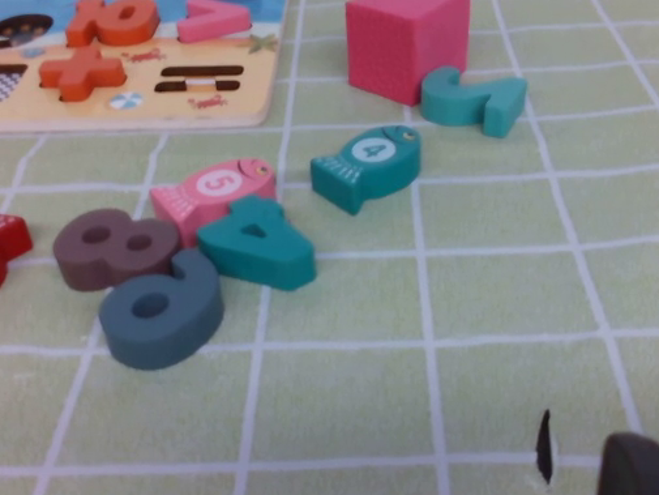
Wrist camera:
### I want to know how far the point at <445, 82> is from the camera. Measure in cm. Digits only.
37.5

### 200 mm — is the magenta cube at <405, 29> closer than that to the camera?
No

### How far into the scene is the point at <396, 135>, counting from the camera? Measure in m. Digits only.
0.345

